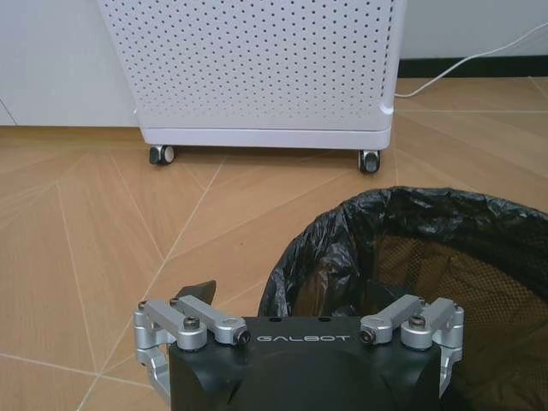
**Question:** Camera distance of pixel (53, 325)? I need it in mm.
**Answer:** 507 millimetres

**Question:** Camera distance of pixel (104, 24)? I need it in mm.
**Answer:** 657 millimetres

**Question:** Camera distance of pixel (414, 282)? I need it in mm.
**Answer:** 306 millimetres

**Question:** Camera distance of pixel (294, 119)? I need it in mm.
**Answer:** 667 millimetres

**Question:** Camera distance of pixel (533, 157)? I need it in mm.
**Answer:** 705 millimetres

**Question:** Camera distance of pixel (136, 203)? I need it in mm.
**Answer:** 708 millimetres

